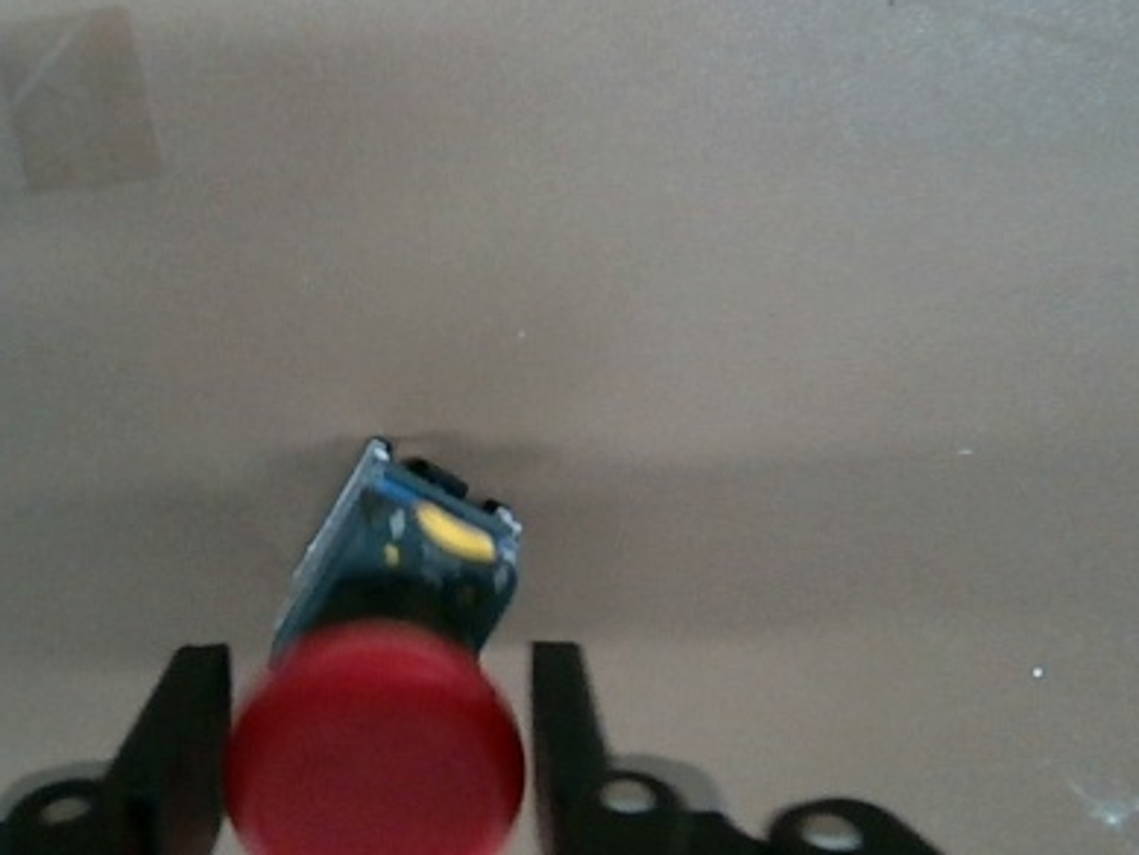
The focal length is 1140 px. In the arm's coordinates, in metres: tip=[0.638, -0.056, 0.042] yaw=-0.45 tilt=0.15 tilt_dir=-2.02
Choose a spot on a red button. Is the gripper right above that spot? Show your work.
Red button: pixel (373, 774)
Spot straight below the gripper: (380, 708)
Gap right in the picture ≈ 0.001 m
Gap up in the picture ≈ 0.006 m (measured in the arm's xy plane; from this camera angle, the point appears below the landing spot)
Picture right, in the arm's axes = (cos(yaw), sin(yaw)) = (cos(-0.45), sin(-0.45)) = (0.900, -0.435)
Picture up, in the arm's axes = (-sin(yaw), cos(yaw)) = (0.435, 0.900)
Move = gap right * picture right + gap up * picture up = 0.001 * (0.900, -0.435) + 0.006 * (0.435, 0.900) = (0.004, 0.005) m
New position = tip + move = (0.638, -0.056) + (0.004, 0.005) = (0.642, -0.051) m
Distance to move = sqrt(0.004^2 + 0.005^2) = 0.006 m
Lined up (within 0.02 m)? 0.006 < 0.02, so yes
